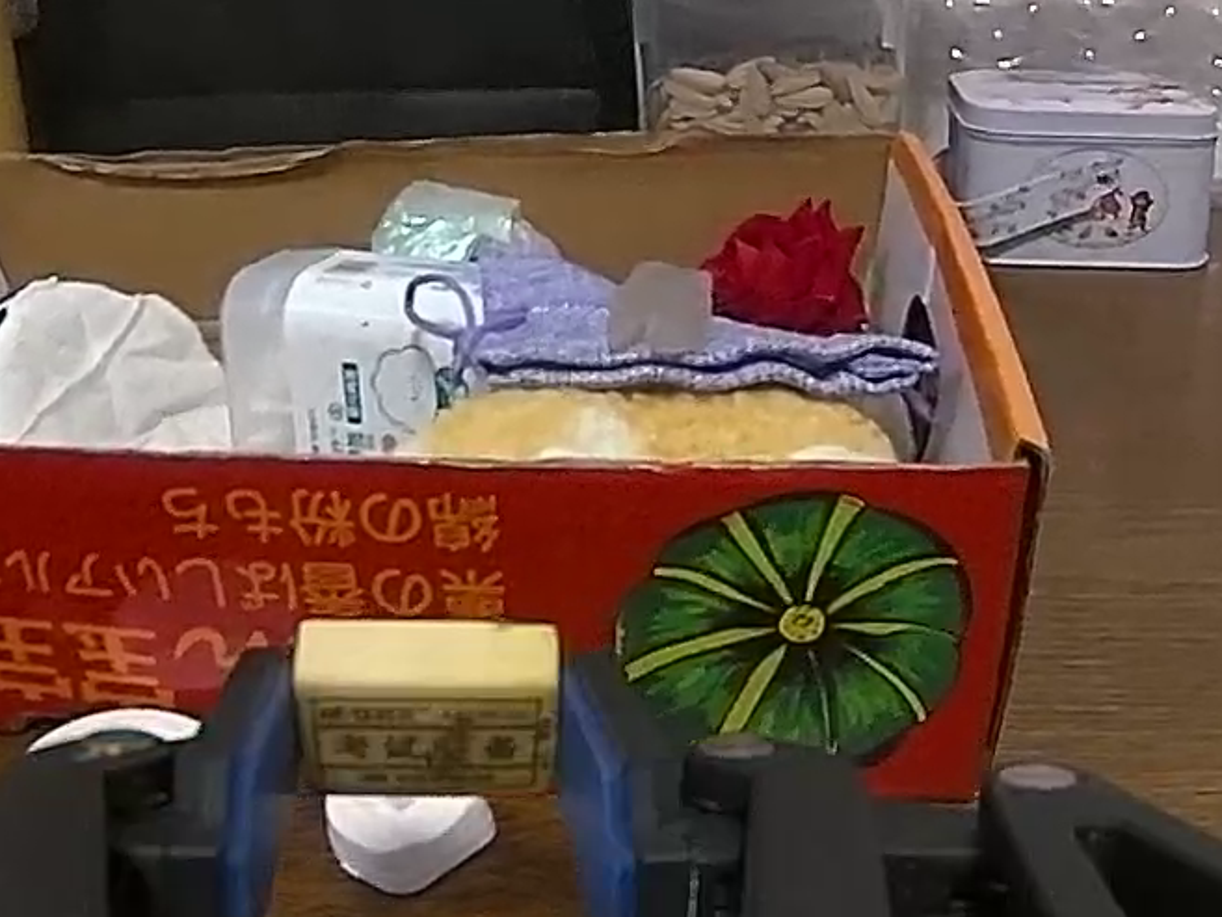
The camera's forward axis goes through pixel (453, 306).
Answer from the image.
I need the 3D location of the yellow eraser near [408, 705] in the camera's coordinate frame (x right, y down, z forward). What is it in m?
[-0.002, 0.033, 0.128]
